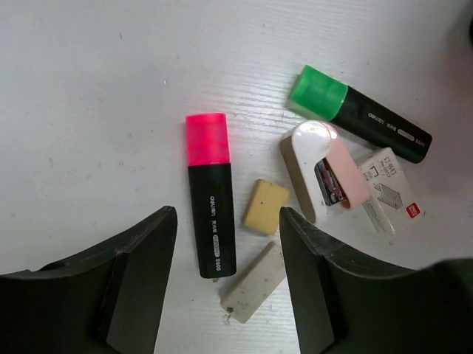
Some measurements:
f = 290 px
To stop the green marker located at (319, 94) from being pushed sideways into the pink-capped marker located at (209, 169), which side of the green marker located at (319, 94) should a stopper go on, left or right, as the camera sees it?
=> left
Exchanging the pink-capped marker located at (209, 169) with the green marker located at (319, 94), does the pink-capped marker located at (209, 169) travel toward the image's left or right side?
=> right
